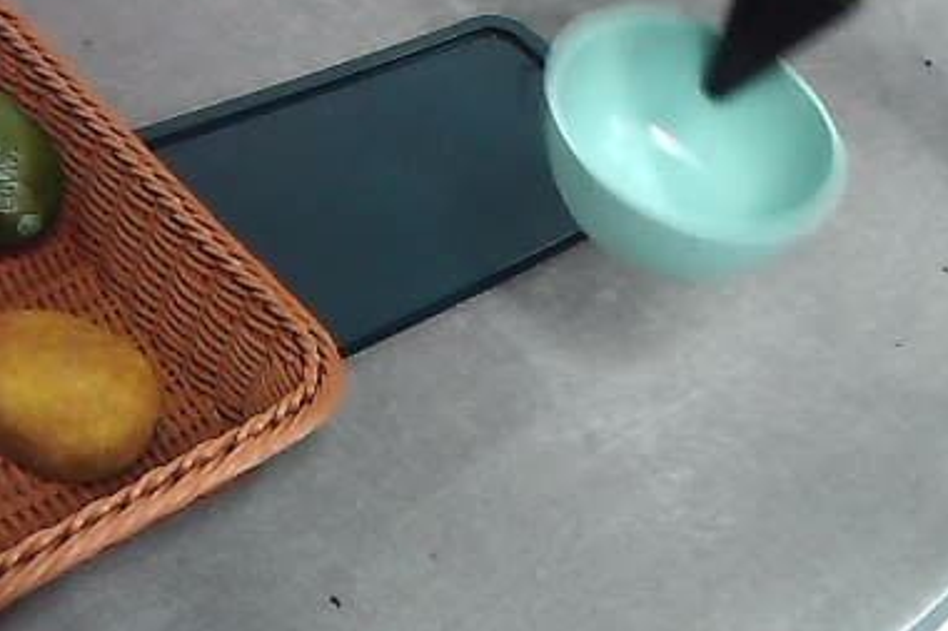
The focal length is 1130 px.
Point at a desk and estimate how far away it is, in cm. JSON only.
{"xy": [622, 577], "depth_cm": 47.4}
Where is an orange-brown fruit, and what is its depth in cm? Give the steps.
Position in the image: (53, 390)
Edges: (22, 464), (92, 323)
Size in pixels = sqrt((92 - 22)^2 + (464 - 323)^2) = 157 px
Real size: about 5.6 cm
Distance from the camera = focal length * real size / size in pixels = 1130 * 5.6 / 157 = 40.3 cm
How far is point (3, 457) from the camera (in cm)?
43.3
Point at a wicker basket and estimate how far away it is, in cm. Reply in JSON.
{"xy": [220, 330], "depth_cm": 45.2}
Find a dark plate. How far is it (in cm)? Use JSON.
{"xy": [357, 183], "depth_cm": 56.8}
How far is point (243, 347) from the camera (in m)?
0.448
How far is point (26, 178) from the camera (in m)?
0.458
